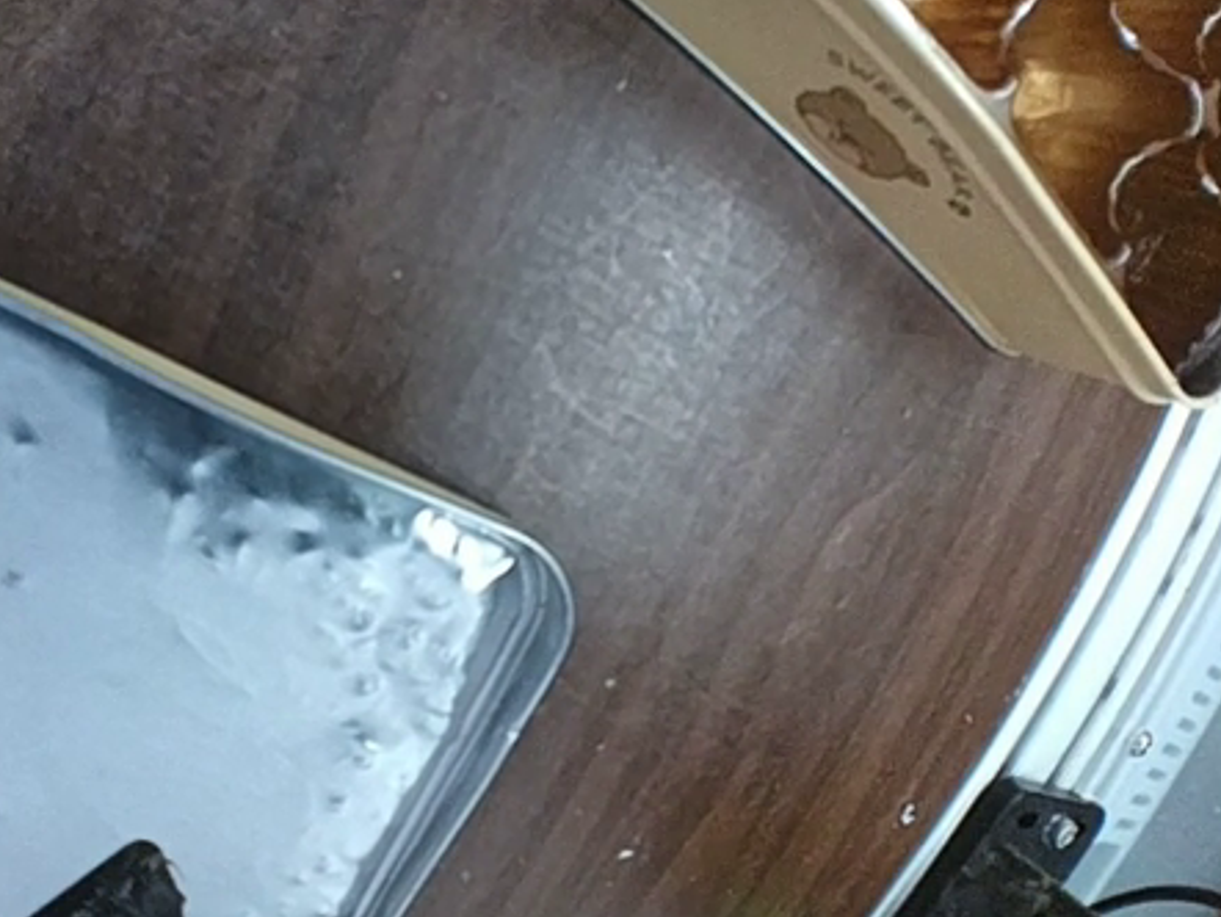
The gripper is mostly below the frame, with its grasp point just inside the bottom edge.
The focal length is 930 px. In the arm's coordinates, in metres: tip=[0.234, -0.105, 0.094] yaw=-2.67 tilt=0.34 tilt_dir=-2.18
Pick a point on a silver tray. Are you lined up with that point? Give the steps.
Silver tray: pixel (15, 603)
Spot straight below the gripper: (431, 596)
Gap right in the image ~ -0.079 m
Gap up in the image ~ 0.006 m
Image right, in the arm's axes = (cos(yaw), sin(yaw)) = (cos(-2.67), sin(-2.67)) = (-0.891, -0.454)
Image up, in the arm's axes = (-sin(yaw), cos(yaw)) = (0.454, -0.891)
Move = gap right * image right + gap up * image up = -0.079 * (-0.891, -0.454) + 0.006 * (0.454, -0.891) = (0.073, 0.031) m
Goal = tip + move = (0.234, -0.105) + (0.073, 0.031) = (0.307, -0.074) m
Length of the move = sqrt(0.073**2 + 0.031**2) = 0.079 m
Lined up (within 0.02 m)? 0.079 >= 0.02, so no
